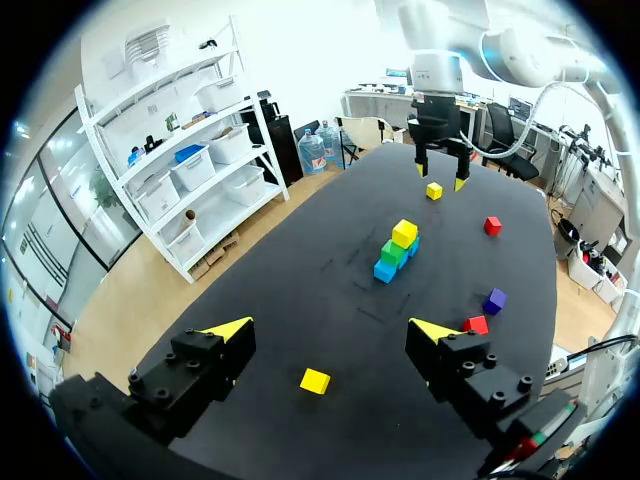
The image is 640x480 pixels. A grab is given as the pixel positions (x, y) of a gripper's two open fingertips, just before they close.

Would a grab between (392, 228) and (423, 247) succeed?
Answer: Yes

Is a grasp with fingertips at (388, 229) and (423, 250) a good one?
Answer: Yes

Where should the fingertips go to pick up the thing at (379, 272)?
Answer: [[381, 236], [415, 254]]

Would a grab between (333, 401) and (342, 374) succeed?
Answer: No

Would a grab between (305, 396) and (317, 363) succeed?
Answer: Yes

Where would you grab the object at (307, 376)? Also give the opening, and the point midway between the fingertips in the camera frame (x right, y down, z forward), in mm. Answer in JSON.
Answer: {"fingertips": [[300, 376], [334, 387]], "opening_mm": 52, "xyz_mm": [-18, 198, 255]}

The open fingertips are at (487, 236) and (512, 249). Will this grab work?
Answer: No

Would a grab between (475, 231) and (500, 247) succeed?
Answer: No

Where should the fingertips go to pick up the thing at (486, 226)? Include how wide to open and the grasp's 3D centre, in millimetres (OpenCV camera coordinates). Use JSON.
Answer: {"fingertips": [[479, 222], [503, 235]], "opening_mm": 70, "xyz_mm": [378, -36, 386]}

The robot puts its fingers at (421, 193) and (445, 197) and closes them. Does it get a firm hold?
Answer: Yes

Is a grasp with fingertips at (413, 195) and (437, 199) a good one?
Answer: No

